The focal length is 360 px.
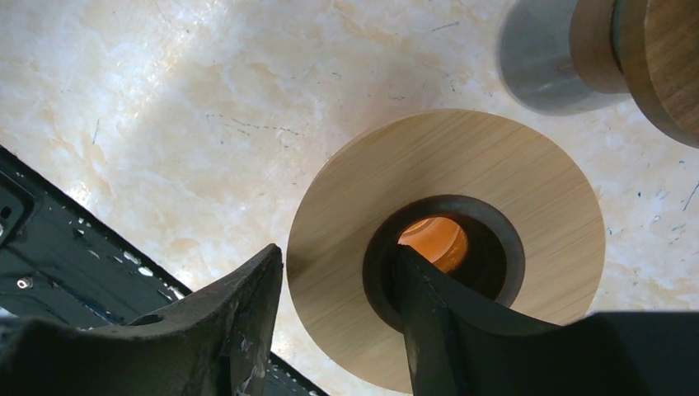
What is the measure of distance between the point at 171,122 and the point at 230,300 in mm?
222

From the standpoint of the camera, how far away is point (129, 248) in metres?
0.29

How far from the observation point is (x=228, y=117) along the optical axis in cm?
26.2

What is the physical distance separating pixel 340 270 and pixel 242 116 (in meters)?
0.17

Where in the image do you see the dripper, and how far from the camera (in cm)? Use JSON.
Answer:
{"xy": [511, 190], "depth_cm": 12.5}

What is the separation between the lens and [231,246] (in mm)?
290

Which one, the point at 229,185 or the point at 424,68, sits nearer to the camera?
the point at 424,68

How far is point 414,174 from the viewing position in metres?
0.12

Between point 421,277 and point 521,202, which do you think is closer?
point 421,277

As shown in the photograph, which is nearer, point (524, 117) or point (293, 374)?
point (524, 117)

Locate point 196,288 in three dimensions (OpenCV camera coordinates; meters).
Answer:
(-0.130, 0.075, 0.302)

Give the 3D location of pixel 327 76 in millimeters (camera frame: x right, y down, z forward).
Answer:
(-16, -88, 252)

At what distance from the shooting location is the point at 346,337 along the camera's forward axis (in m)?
0.14

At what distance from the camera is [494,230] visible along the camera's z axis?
12.8 cm

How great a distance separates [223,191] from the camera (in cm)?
27.7

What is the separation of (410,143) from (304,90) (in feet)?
0.51

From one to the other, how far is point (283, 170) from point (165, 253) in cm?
12.5

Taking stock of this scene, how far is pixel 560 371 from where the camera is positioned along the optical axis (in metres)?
0.04
